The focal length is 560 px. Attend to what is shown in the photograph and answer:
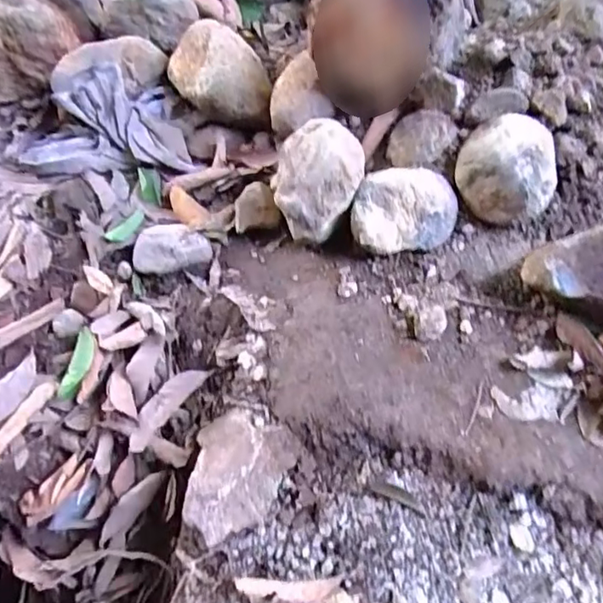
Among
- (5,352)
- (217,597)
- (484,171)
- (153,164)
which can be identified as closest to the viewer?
(217,597)

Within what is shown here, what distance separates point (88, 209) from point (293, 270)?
0.976 ft

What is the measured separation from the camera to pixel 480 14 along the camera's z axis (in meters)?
0.804

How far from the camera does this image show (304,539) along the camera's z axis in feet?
1.745

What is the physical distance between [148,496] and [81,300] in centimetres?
25.5

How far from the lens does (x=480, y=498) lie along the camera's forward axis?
50.7 cm

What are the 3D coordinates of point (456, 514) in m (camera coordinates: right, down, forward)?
(0.146, 0.202, 0.507)

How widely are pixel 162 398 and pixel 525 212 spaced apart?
17.83 inches

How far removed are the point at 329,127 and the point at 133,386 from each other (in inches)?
15.01

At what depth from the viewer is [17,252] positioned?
0.743 metres

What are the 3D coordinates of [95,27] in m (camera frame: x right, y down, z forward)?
(-0.323, -0.429, 0.934)

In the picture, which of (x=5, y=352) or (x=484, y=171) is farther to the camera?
(x=5, y=352)

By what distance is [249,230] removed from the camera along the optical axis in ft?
2.294

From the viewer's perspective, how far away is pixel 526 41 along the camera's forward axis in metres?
0.632

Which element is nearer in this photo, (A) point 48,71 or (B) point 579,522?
(B) point 579,522

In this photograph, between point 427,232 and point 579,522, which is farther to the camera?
point 427,232

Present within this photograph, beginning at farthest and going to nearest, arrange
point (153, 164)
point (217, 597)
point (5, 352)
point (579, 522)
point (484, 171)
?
1. point (153, 164)
2. point (5, 352)
3. point (484, 171)
4. point (217, 597)
5. point (579, 522)

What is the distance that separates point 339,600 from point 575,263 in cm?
39.6

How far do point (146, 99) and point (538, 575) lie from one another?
783 mm

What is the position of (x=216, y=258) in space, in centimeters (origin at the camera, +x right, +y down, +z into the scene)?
(-10.5, -5.1, 70.6)

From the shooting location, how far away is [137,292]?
71.3 cm

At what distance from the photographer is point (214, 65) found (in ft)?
2.528

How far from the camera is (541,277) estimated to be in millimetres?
562
